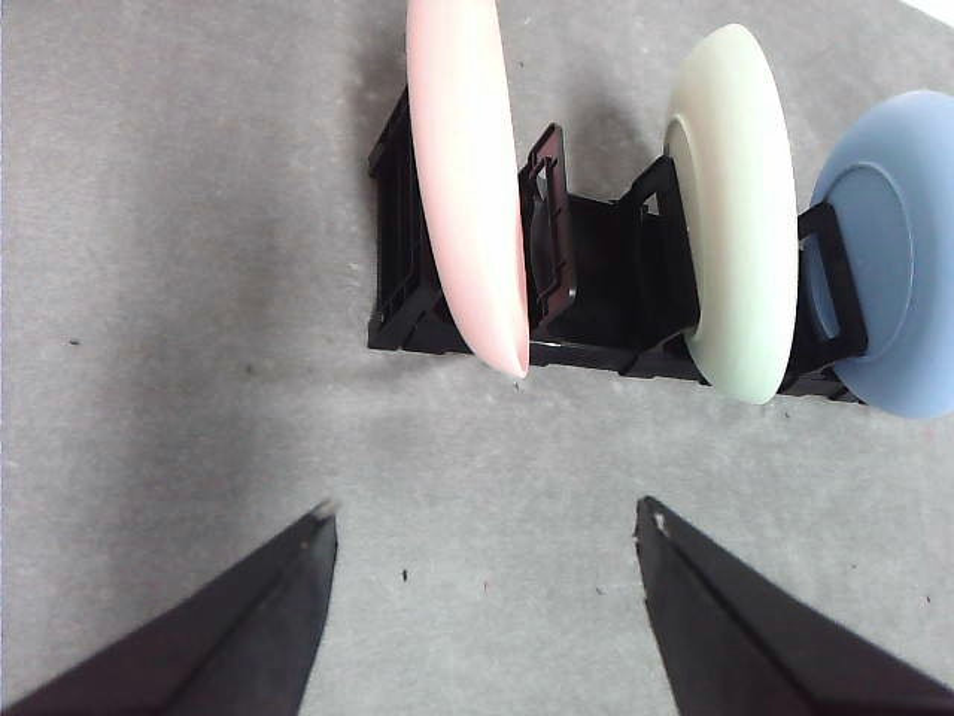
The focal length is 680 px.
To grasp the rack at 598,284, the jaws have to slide right.
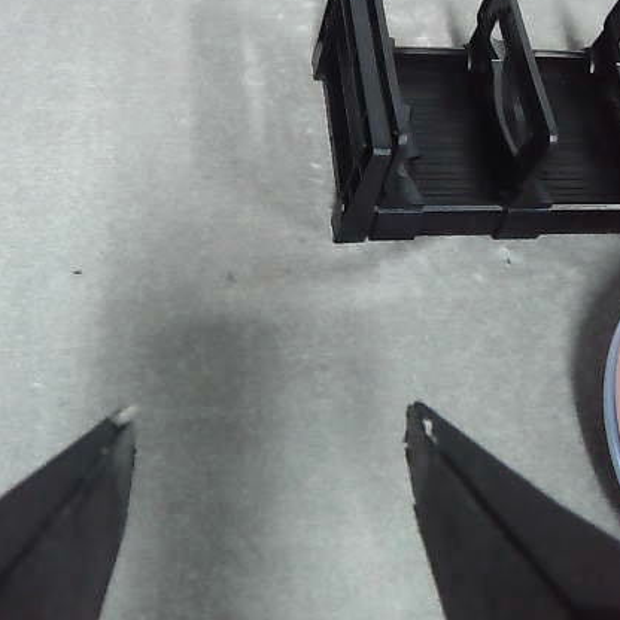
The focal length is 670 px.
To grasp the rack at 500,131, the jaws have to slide right.
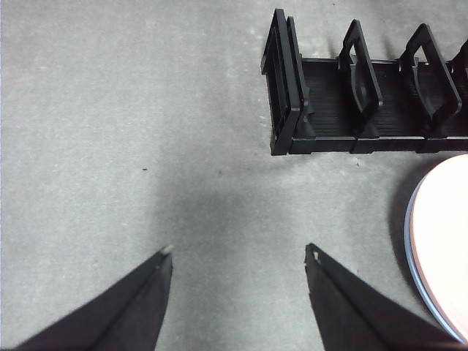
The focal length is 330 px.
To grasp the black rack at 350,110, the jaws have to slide right.
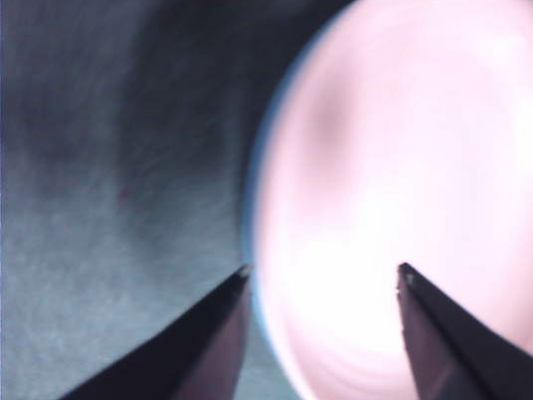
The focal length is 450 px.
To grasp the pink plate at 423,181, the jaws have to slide right.
